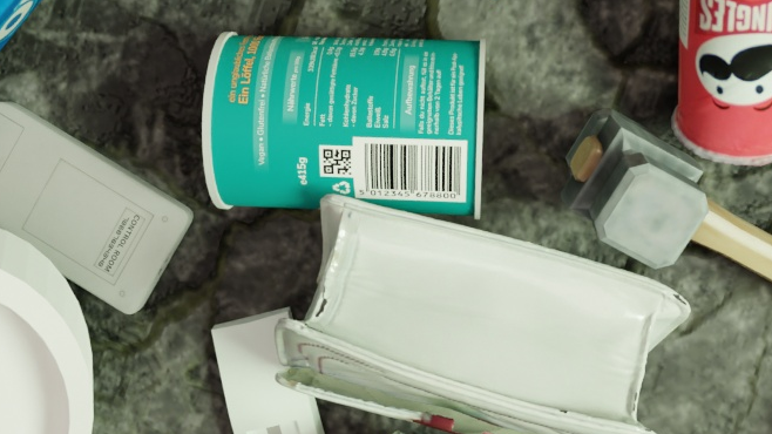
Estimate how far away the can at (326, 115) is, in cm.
59.6
